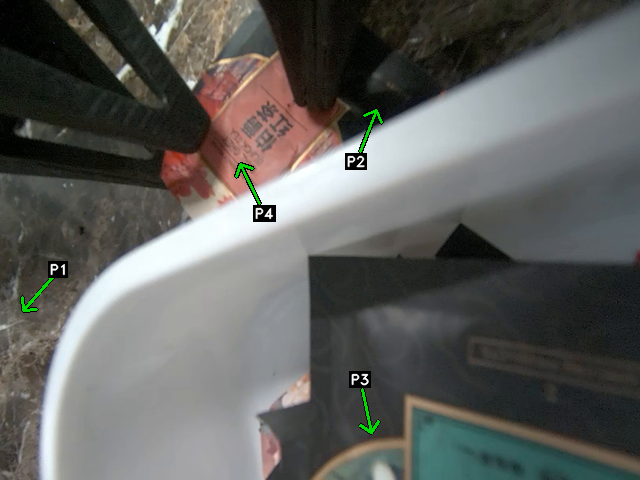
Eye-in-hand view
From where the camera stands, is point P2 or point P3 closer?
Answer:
Point P3.
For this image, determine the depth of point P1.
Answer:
Around 19.3 cm.
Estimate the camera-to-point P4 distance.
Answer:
Around 10.0 cm.
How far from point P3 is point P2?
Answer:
Around 8.4 cm.
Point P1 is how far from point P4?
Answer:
Around 22.7 cm.
